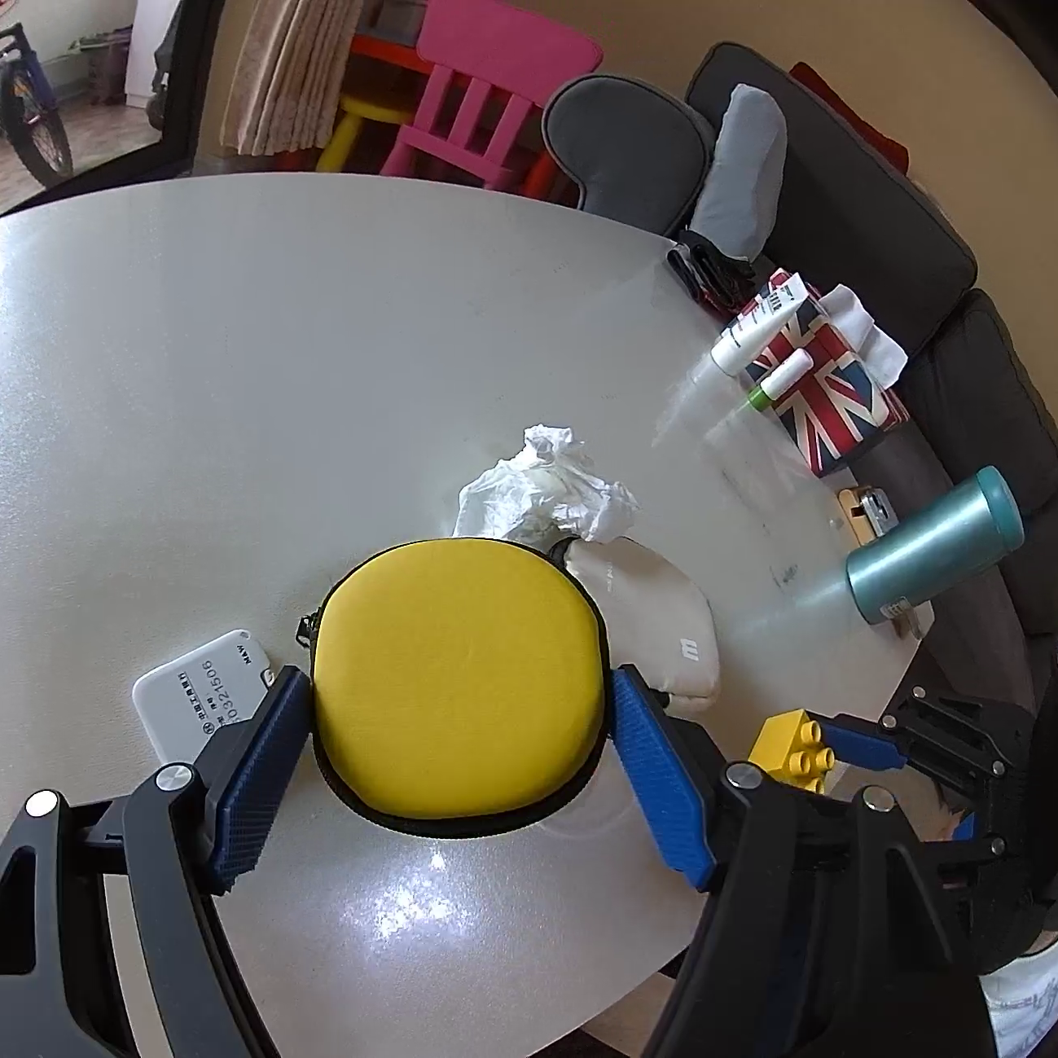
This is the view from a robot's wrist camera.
> To make space for a caption beside the white labelled card located at (195, 700), away from the crumpled white tissue, should the image be padded on the right or left edge?
left
> To push the white labelled card located at (195, 700) off the farther of the photo's left and right edges, which side of it do I poke, right or left?
left
> Cropping in from just one edge, from which edge, top or bottom, would the white labelled card located at (195, 700) survive longer than the crumpled white tissue?
top
